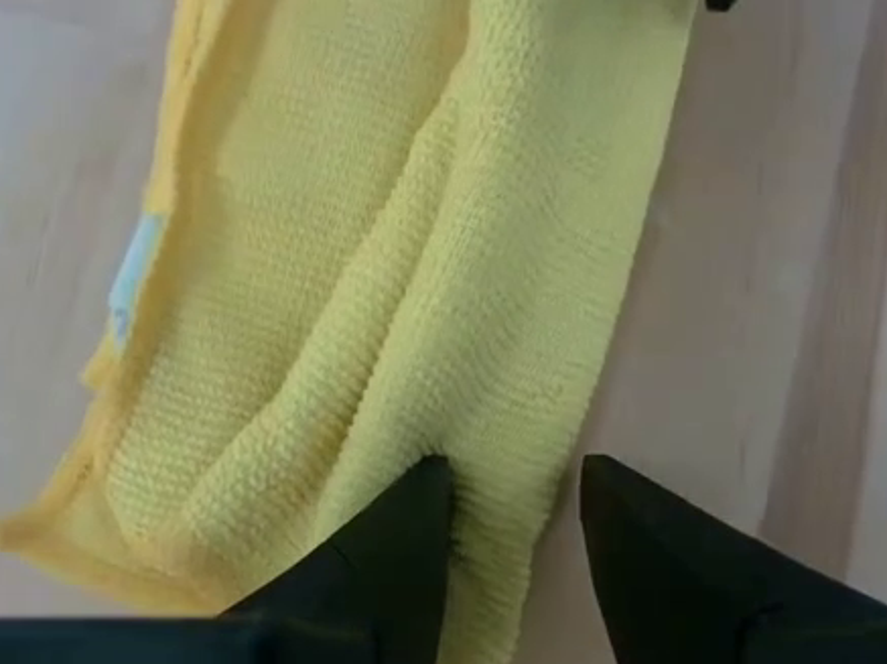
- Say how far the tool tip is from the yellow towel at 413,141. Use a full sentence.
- The distance from the fingertips to the yellow towel at 413,141 is 0.065 metres.
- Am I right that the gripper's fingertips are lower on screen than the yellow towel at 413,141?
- Yes.
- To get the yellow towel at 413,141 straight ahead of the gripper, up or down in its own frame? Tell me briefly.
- Move up.
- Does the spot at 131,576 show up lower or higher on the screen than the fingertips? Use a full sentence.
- The spot at 131,576 is lower in the image.
